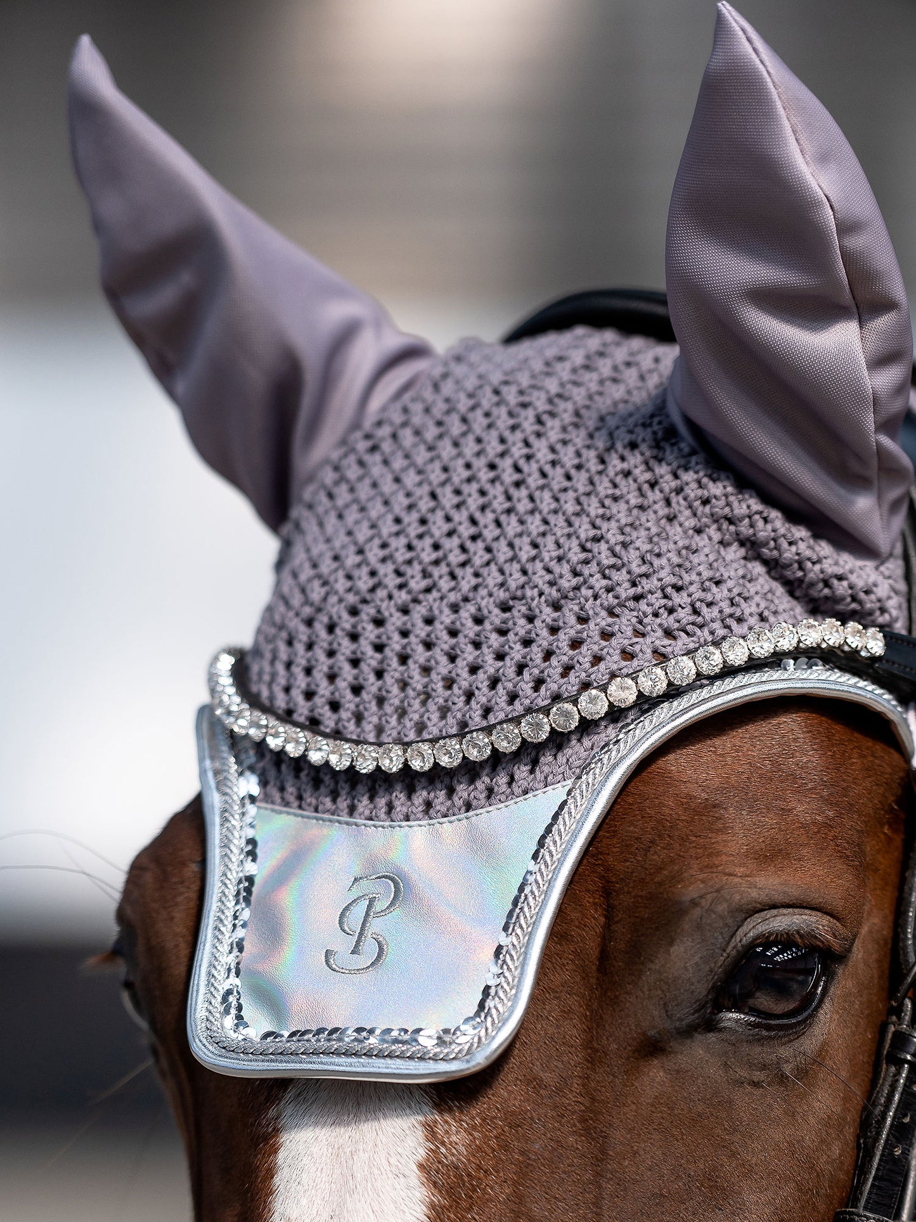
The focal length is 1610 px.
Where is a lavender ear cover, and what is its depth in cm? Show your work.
Position in the image: (227, 303)
Endpoints: (70, 72), (330, 450)
Span in the image = √((330 − 70)² + (450 − 72)²) = 459 px
Real span ≈ 16.0 cm
Depth = focal length × real span / span in the image = 1610 × 16.0 / 459 = 56.1 cm
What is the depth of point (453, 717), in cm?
44.5
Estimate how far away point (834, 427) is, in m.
0.443
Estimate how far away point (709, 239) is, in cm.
42.1
